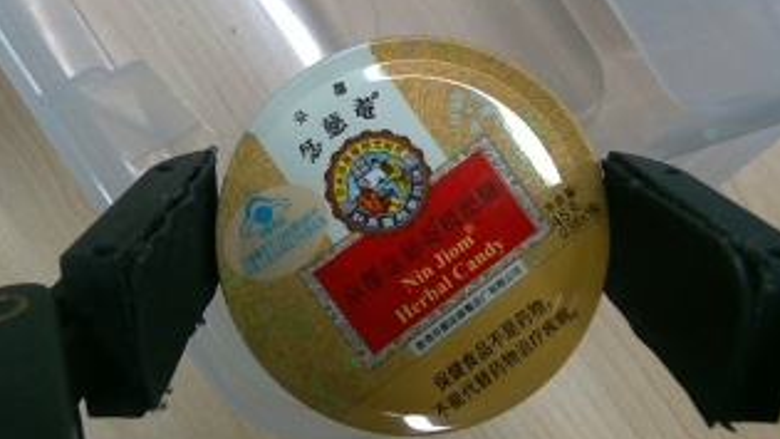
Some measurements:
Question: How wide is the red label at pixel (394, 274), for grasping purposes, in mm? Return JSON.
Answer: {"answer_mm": 13}

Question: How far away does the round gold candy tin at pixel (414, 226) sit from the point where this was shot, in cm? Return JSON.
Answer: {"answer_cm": 8.4}

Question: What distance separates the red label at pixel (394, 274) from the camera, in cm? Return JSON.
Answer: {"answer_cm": 8.4}

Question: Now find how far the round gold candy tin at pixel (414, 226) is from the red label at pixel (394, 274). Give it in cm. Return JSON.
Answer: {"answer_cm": 0.8}

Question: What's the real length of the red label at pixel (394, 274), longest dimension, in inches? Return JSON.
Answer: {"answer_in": 1.3}

